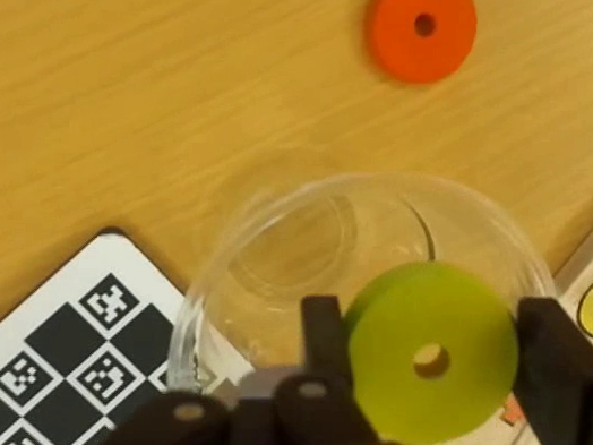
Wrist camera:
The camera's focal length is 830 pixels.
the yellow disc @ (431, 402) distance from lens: 17 cm
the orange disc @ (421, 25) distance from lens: 28 cm
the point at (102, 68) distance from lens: 27 cm
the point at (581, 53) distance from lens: 30 cm
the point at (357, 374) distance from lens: 16 cm
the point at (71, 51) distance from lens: 27 cm
